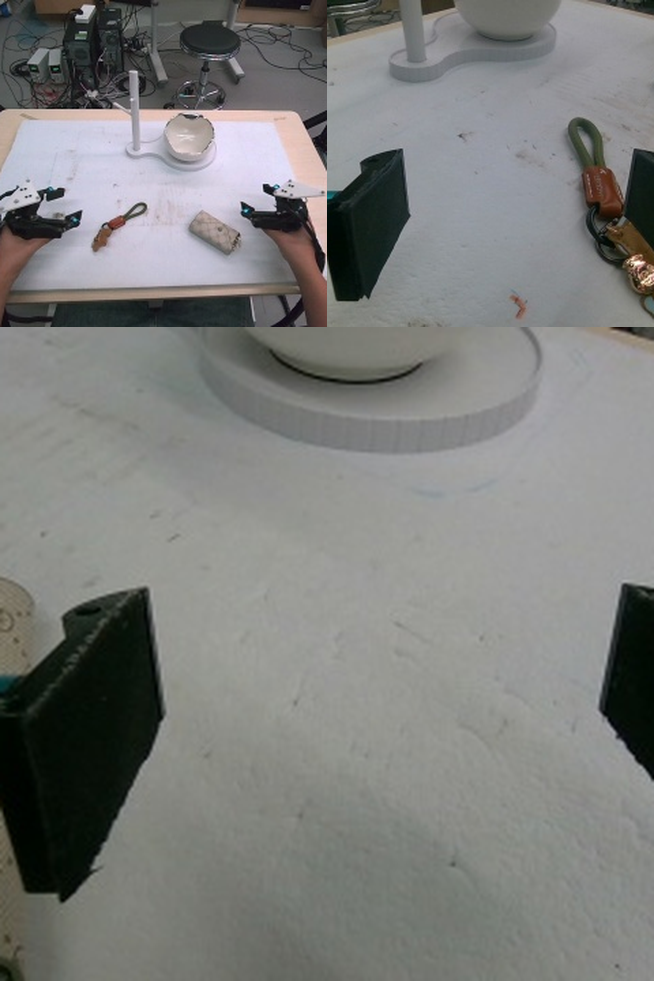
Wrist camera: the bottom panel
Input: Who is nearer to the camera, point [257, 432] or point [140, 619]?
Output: point [140, 619]
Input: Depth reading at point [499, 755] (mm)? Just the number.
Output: 155
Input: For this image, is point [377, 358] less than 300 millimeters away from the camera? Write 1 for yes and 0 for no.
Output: 1
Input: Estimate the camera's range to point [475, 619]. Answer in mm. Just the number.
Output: 187
